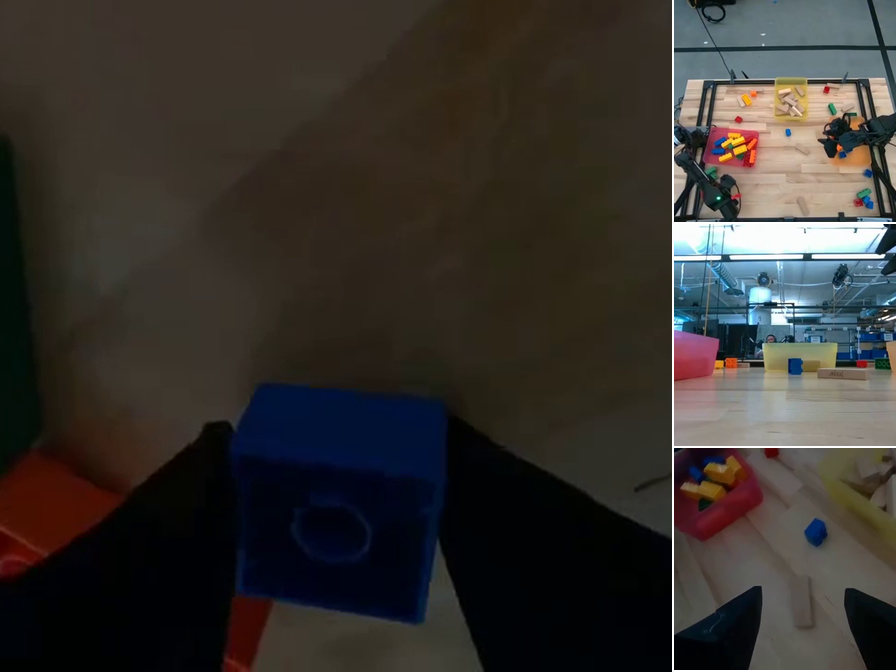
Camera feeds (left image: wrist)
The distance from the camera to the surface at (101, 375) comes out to 11.9 cm.
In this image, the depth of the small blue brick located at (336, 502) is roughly 8.8 cm.
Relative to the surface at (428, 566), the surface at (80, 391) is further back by 3.0 cm.
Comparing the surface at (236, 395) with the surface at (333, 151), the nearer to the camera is the surface at (333, 151).
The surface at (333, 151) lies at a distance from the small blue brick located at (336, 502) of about 5.2 cm.
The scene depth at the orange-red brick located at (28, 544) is 10.9 cm.
